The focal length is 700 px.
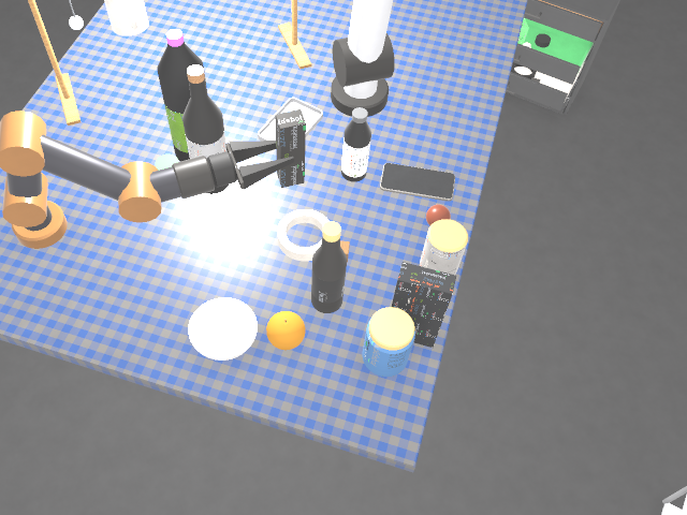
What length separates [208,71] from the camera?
165.6 cm

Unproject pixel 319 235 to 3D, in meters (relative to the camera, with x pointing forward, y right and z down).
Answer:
(1.413, -0.049, -0.044)

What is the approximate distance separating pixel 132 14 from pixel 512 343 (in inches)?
61.00

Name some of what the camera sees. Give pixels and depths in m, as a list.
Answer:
- bottle (329, 270): 1.196 m
- bowl (222, 328): 1.282 m
- can (444, 246): 1.281 m

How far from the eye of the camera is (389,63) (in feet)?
4.94

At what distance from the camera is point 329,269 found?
1195 millimetres

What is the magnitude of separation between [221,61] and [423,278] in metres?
0.85

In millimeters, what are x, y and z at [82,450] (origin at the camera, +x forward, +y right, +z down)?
(2051, -775, 572)

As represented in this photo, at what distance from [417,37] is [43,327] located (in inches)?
43.84

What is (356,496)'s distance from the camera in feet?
6.66

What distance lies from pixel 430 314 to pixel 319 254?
0.21 m

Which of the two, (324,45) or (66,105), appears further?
(324,45)

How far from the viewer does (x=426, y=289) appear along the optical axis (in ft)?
3.72

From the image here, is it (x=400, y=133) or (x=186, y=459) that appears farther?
(x=186, y=459)

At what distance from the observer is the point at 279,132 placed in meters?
1.25

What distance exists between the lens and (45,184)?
4.304 feet

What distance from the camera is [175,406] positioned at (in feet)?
7.03

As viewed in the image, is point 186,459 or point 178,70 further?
point 186,459
